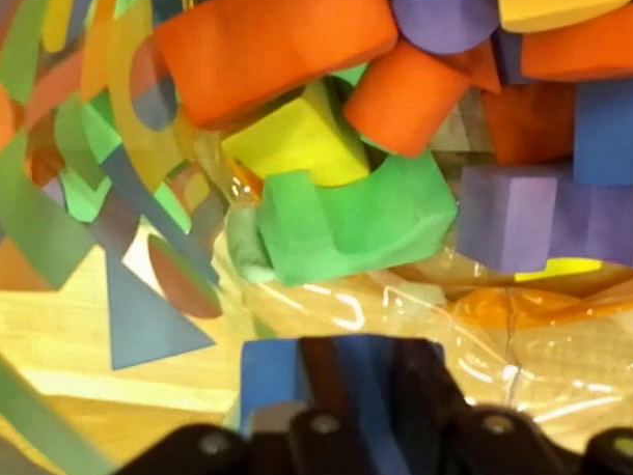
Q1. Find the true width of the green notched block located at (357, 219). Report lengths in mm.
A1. I'd put it at 39 mm.

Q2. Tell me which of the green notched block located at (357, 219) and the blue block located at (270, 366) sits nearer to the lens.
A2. The closer one is the blue block.

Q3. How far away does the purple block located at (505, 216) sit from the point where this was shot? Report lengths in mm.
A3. About 280 mm from the camera.

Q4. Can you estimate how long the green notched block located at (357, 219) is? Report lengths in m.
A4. I'd say 0.084 m.

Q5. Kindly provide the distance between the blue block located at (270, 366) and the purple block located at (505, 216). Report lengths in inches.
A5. My estimate is 6.1 in.

